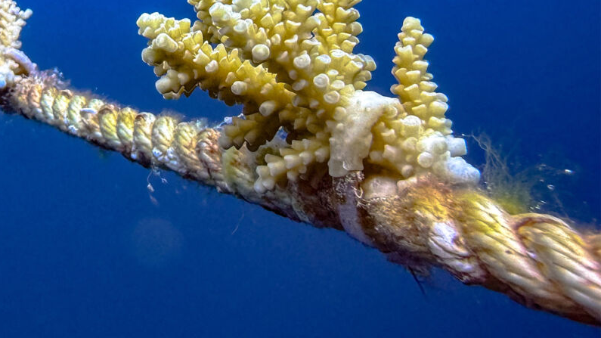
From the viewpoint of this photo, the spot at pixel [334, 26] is 0.19 m away.
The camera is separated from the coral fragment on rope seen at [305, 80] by 0.17 m.
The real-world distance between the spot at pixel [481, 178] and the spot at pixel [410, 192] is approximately 0.02 m.
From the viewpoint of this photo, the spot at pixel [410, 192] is 0.17 m away.
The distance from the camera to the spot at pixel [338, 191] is 0.19 m.
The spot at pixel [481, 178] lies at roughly 0.18 m from the camera.
